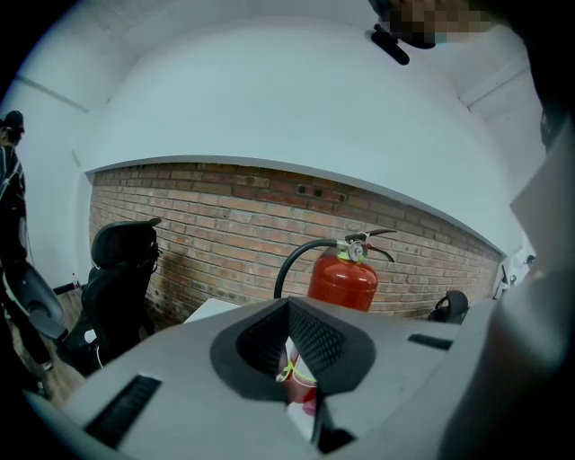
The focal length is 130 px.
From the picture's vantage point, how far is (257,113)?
1.458ft

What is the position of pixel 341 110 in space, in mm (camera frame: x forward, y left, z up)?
(434, -230, 500)

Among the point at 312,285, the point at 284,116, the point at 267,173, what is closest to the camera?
the point at 312,285

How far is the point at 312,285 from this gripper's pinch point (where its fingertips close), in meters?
0.147

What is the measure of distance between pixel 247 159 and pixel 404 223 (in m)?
0.845

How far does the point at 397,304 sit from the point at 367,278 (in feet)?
2.549

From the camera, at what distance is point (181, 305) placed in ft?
2.119

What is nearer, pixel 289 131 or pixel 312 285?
pixel 312 285

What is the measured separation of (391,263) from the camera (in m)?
0.619

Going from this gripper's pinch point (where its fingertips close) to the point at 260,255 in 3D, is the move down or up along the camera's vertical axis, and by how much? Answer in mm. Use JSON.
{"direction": "down", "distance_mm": 65}

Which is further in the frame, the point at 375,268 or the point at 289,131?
the point at 375,268

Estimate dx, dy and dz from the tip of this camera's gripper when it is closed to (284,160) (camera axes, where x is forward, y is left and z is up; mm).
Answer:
(352, 17, 310)

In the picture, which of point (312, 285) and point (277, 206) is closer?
point (312, 285)

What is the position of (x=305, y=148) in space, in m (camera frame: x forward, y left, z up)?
(0.456, -0.071, 0.304)

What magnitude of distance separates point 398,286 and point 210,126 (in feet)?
4.116

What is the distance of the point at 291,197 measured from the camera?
613 millimetres

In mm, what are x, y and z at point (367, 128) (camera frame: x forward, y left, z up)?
(438, -334, 424)

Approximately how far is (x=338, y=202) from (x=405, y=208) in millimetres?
412

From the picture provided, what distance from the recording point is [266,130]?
451mm

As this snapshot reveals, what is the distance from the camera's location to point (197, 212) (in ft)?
2.046

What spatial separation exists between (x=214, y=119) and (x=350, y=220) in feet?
2.543

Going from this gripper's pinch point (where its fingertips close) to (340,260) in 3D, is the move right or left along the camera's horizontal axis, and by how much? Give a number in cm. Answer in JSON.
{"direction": "right", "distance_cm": 9.0}

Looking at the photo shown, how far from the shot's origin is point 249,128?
17.78 inches

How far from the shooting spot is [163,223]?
629mm

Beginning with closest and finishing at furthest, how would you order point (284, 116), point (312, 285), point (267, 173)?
point (312, 285) < point (284, 116) < point (267, 173)

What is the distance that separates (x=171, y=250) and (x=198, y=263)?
0.659 ft

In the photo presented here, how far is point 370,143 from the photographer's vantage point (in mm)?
444
